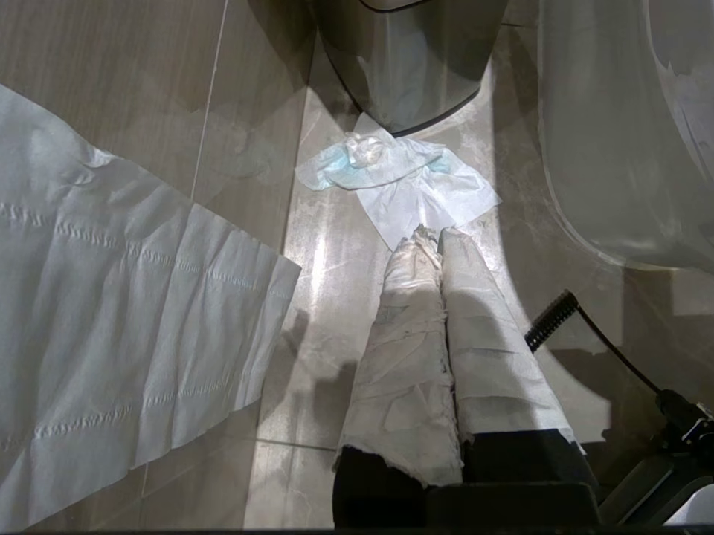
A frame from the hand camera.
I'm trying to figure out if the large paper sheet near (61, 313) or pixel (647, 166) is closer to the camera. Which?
the large paper sheet near (61, 313)

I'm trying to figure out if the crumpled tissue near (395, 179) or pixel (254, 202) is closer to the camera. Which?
pixel (254, 202)

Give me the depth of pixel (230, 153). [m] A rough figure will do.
0.47 m

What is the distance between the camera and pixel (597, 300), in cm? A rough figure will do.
64 cm

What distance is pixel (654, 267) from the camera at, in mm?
637 mm

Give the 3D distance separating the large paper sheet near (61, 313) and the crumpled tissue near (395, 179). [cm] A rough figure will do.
56 cm

